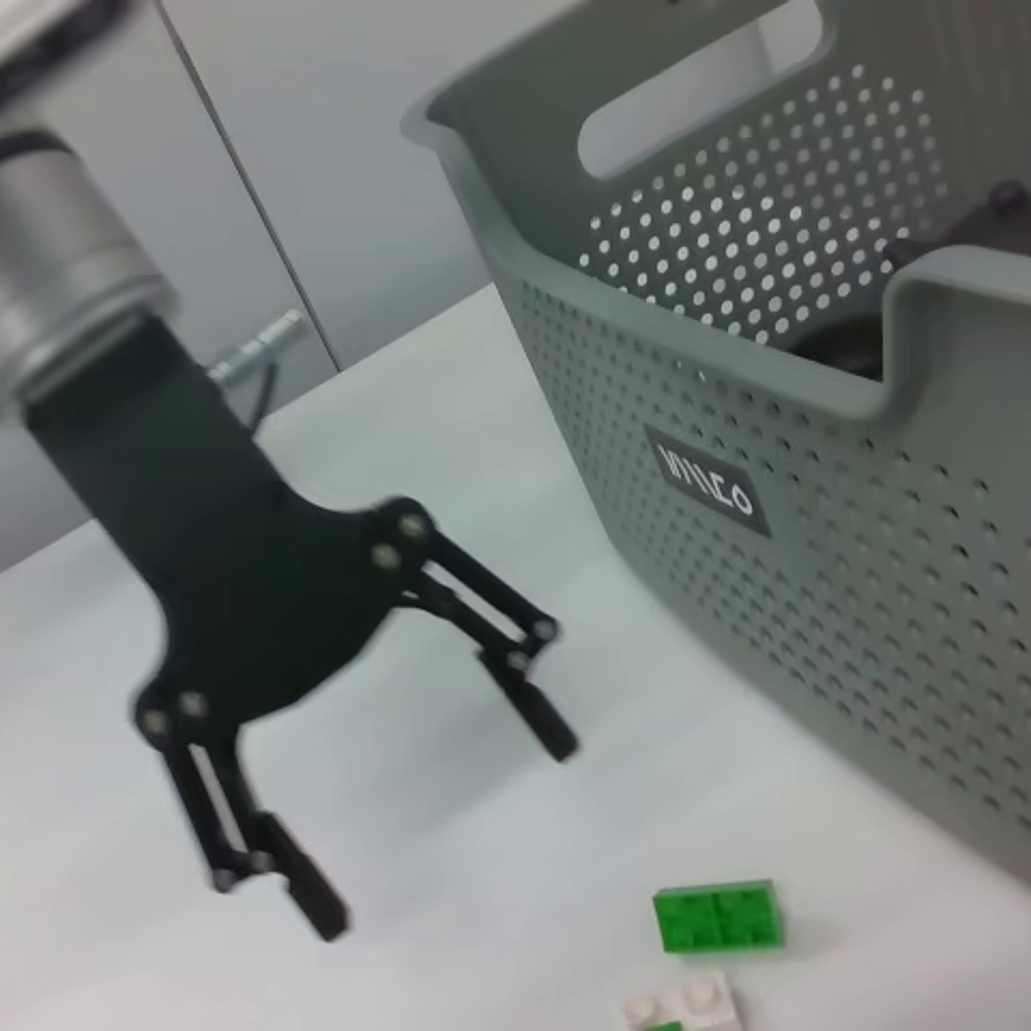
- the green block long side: 3.4 cm
